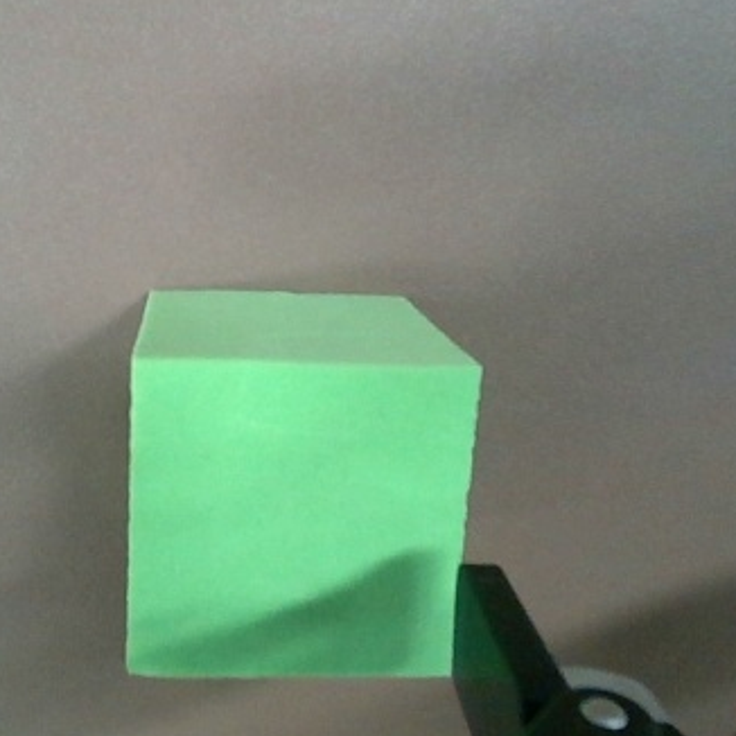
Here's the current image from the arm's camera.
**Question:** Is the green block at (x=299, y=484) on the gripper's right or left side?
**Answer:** right

